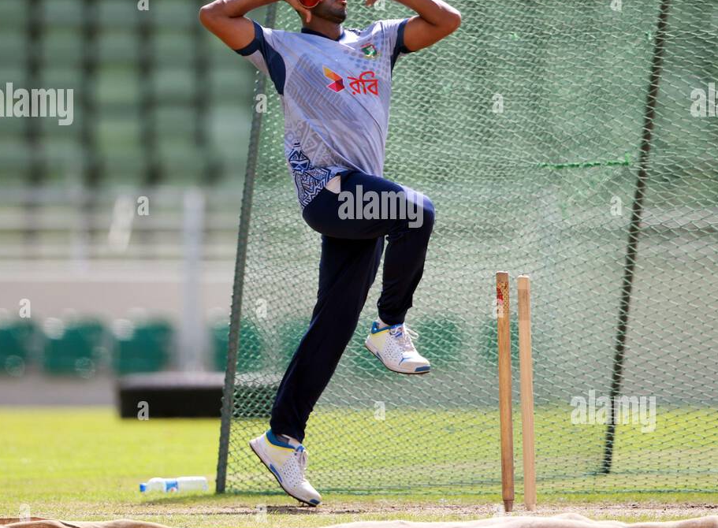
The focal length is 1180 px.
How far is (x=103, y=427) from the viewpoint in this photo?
31.8ft

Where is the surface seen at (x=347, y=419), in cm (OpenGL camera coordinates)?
(-5, -75, -569)

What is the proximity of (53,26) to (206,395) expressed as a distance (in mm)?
11250

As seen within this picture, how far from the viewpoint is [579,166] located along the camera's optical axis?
561 cm

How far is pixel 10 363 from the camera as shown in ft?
43.8

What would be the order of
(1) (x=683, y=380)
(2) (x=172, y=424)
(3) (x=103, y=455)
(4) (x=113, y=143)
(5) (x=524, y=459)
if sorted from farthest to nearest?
(4) (x=113, y=143)
(2) (x=172, y=424)
(3) (x=103, y=455)
(1) (x=683, y=380)
(5) (x=524, y=459)

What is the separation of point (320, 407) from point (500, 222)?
1.25 metres

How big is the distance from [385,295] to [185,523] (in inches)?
41.5

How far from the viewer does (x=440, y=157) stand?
578 centimetres

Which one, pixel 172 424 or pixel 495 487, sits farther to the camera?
pixel 172 424

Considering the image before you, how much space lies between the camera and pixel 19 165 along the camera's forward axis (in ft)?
56.8

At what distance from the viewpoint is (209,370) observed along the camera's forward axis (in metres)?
12.8

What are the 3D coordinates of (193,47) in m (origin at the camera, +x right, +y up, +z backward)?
(-2.64, 3.45, -18.76)

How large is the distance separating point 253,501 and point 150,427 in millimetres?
4705

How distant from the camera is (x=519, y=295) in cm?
419

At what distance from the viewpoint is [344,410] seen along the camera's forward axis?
5707 mm

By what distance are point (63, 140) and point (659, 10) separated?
13.5m

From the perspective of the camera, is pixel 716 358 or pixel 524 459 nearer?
pixel 524 459

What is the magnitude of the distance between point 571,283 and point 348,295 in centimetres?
195

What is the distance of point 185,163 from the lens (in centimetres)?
1756

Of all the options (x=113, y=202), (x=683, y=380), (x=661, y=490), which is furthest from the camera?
(x=113, y=202)

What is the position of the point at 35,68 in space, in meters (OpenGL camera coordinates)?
(-5.02, 3.03, -18.34)

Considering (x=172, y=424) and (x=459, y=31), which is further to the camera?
(x=172, y=424)
